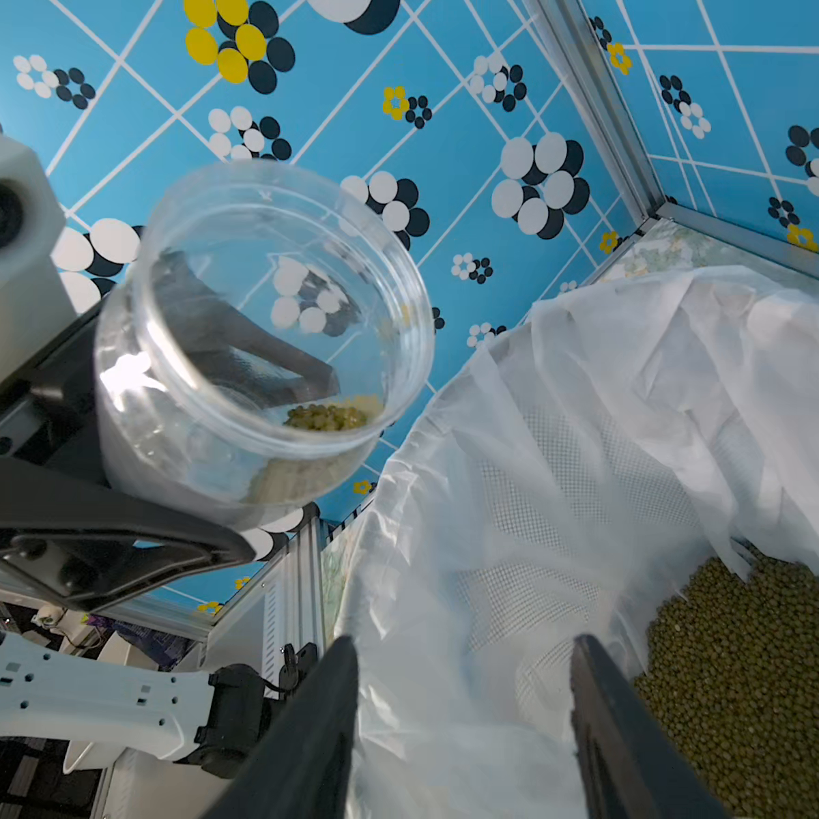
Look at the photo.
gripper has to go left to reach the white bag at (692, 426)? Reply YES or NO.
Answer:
NO.
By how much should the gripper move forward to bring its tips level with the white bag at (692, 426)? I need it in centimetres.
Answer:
The approach-axis offset between the TCP and the white bag at (692, 426) is 15.0 cm.
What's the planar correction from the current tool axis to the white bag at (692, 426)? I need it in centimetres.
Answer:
The sideways and vertical offset from the gripper's axis to the white bag at (692, 426) is 12.5 cm right and 3.2 cm down.
